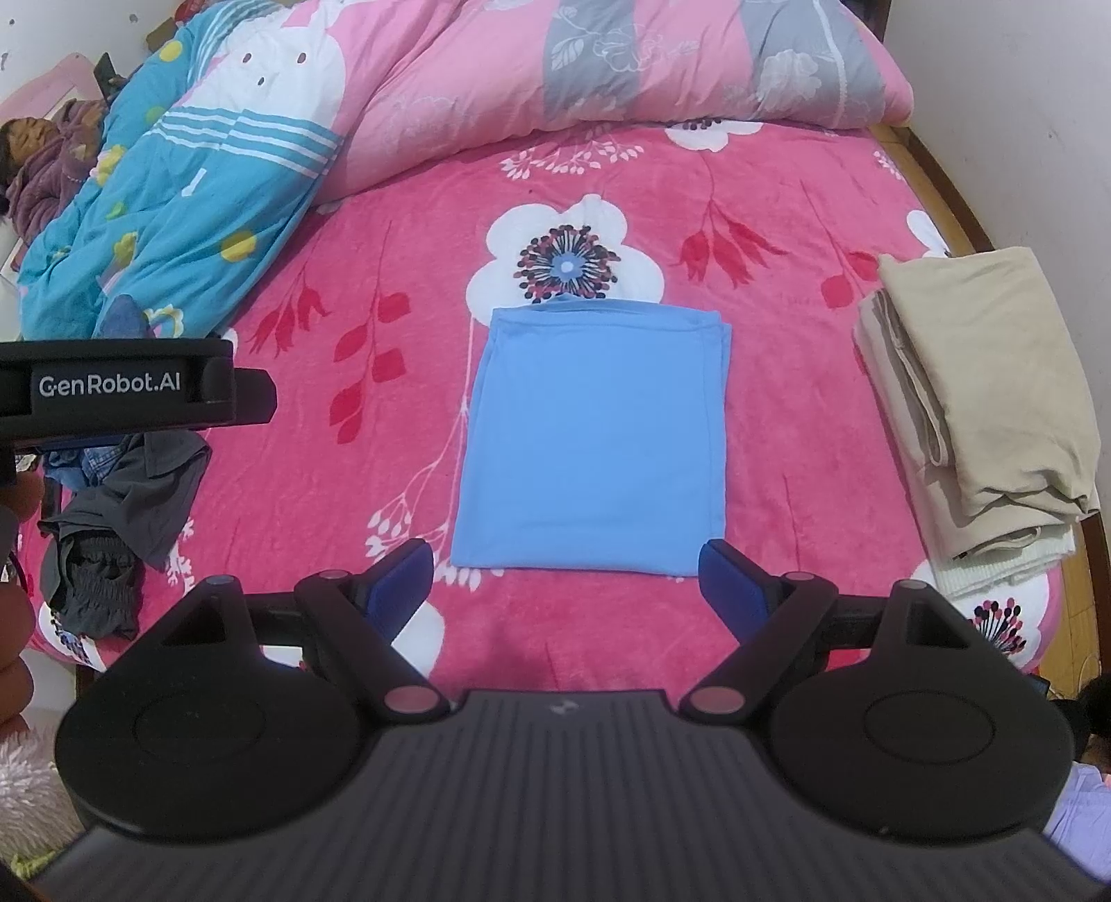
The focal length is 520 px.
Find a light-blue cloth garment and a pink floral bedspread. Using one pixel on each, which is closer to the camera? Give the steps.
Light-blue cloth garment: pixel (596, 436), depth ≈ 47.9 cm
Pink floral bedspread: pixel (765, 227), depth ≈ 57.4 cm
Compare the depths: 47.9 < 57.4
Answer: light-blue cloth garment
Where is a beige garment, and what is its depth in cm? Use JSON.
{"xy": [985, 352], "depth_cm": 33.6}
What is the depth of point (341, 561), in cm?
47.2
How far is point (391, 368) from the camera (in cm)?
56.6
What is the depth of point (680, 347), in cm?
50.1
